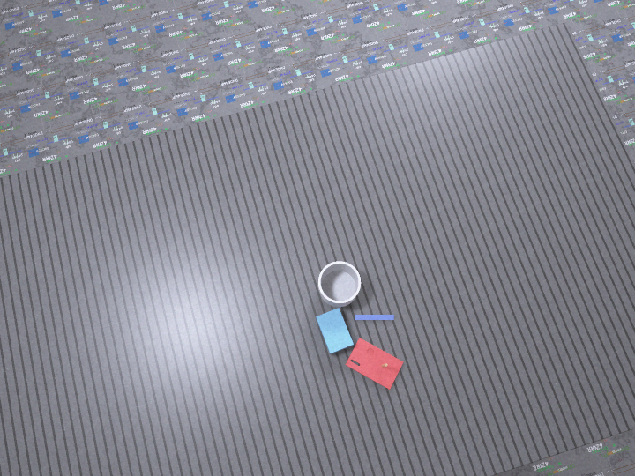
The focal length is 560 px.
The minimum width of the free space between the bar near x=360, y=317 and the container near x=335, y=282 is 2.6 centimeters.
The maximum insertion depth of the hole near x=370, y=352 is 0.4 centimeters.
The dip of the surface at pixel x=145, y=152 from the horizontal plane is 0°.
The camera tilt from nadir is 15°.
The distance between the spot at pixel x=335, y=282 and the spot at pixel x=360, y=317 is 9.3 centimeters.
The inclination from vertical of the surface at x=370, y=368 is 90°.
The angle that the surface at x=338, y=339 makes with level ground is 0°.
